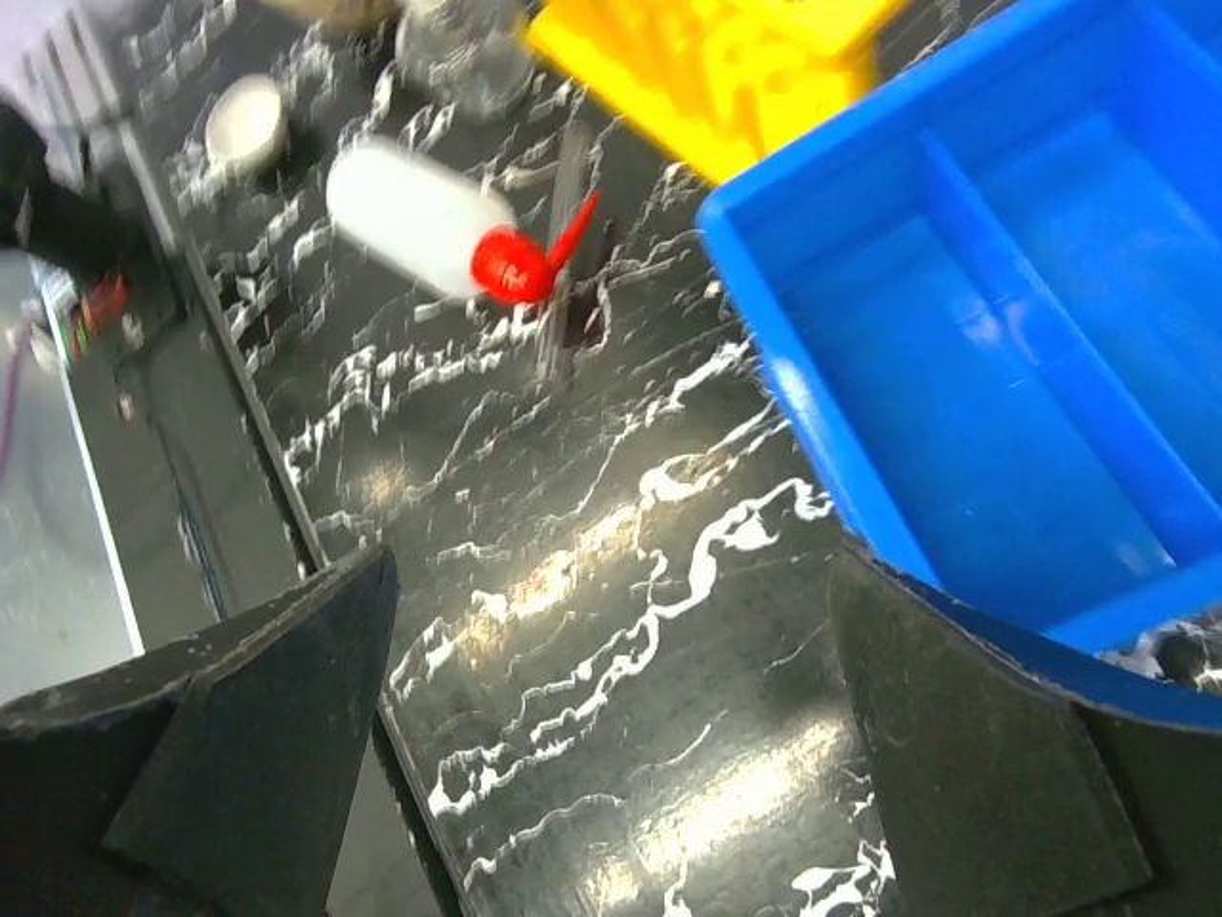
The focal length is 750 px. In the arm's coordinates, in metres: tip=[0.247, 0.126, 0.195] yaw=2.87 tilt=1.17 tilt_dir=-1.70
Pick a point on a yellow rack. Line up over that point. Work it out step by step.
Yellow rack: at (722, 81)
Going straight down, the gripper lands at: (759, 625)
Gap right in the picture ≈ 0.005 m (measured parallel to the ground, though from here the point appears left of the landing spot)
Gap up in the picture ≈ 0.245 m
Picture right, in the arm's axes = (cos(yaw), sin(yaw)) = (cos(2.87), sin(2.87)) = (-0.963, 0.268)
Picture up, in the arm's axes = (-sin(yaw), cos(yaw)) = (-0.268, -0.963)
Move = gap right × picture right + gap up × picture up = 0.005 × (-0.963, 0.268) + 0.245 × (-0.268, -0.963) = (-0.070, -0.235) m
Goal = tip + move = (0.247, 0.126) + (-0.070, -0.235) = (0.177, -0.109) m
Distance to move = √((-0.070)² + (-0.235)²) = 0.245 m
Lined up already (within 0.02 m)? 0.245 ≥ 0.02, so no
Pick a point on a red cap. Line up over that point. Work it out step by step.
Red cap: at (510, 266)
Going straight down, the gripper lands at: (759, 625)
Gap right in the picture ≈ -0.104 m
Gap up in the picture ≈ 0.173 m
Picture right, in the arm's axes = (cos(yaw), sin(yaw)) = (cos(2.87), sin(2.87)) = (-0.963, 0.268)
Picture up, in the arm's axes = (-sin(yaw), cos(yaw)) = (-0.268, -0.963)
Move = gap right × picture right + gap up × picture up = -0.104 × (-0.963, 0.268) + 0.173 × (-0.268, -0.963) = (0.054, -0.194) m
Goal = tip + move = (0.247, 0.126) + (0.054, -0.194) = (0.301, -0.068) m
Distance to move = √(0.054² + (-0.194)²) = 0.201 m
Lined up already (within 0.02 m)? 0.201 ≥ 0.02, so no
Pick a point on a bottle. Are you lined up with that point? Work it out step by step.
Bottle: at (461, 48)
Going straight down, the gripper lands at: (759, 625)
Gap right in the picture ≈ -0.135 m
Gap up in the picture ≈ 0.310 m
Picture right, in the arm's axes = (cos(yaw), sin(yaw)) = (cos(2.87), sin(2.87)) = (-0.963, 0.268)
Picture up, in the arm's axes = (-sin(yaw), cos(yaw)) = (-0.268, -0.963)
Move = gap right × picture right + gap up × picture up = -0.135 × (-0.963, 0.268) + 0.310 × (-0.268, -0.963) = (0.047, -0.335) m
Goal = tip + move = (0.247, 0.126) + (0.047, -0.335) = (0.294, -0.209) m
Distance to move = √(0.047² + (-0.335)²) = 0.338 m
Lined up (within 0.02 m)? 0.338 ≥ 0.02, so no
